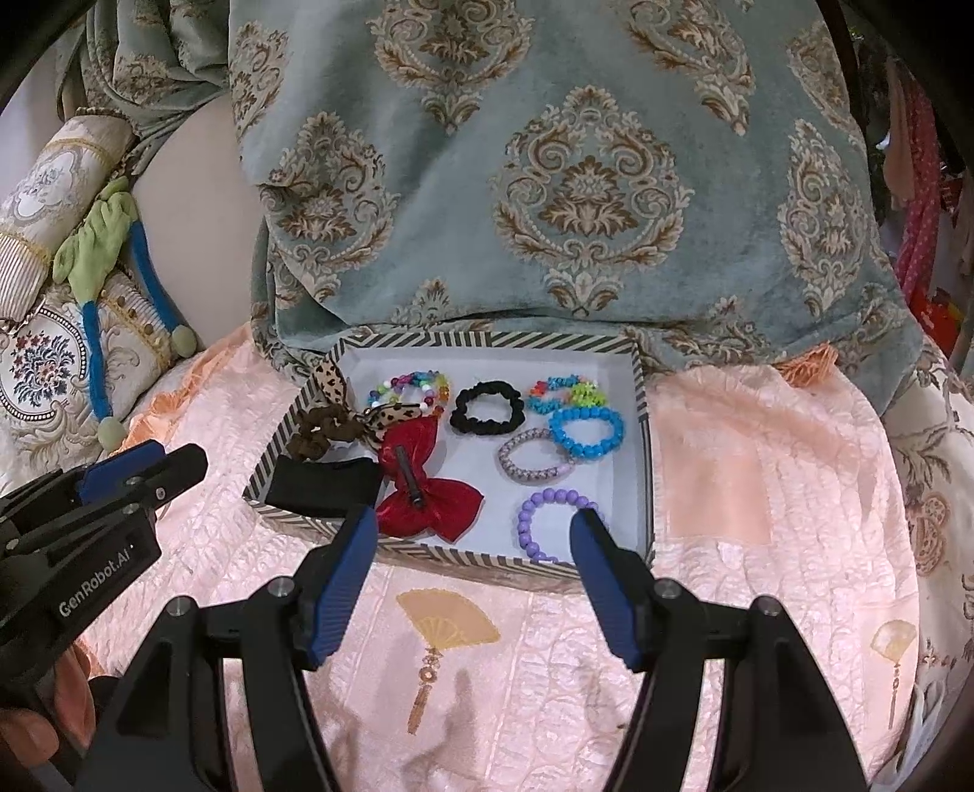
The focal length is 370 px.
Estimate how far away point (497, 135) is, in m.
0.319
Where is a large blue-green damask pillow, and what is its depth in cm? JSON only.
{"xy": [654, 172], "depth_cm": 28.5}
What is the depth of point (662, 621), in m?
0.065
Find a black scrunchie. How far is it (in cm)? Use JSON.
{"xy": [464, 424], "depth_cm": 33.2}
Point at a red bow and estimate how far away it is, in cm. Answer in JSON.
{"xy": [444, 507], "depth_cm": 27.4}
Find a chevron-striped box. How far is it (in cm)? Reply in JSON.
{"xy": [481, 557], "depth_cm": 22.1}
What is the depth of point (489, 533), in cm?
26.5
